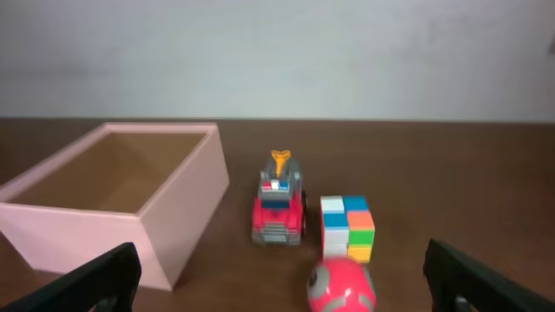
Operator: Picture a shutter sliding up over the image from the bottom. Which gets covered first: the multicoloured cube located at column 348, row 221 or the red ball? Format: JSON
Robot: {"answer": "the red ball"}
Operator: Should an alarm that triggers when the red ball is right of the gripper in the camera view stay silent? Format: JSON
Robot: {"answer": "no"}
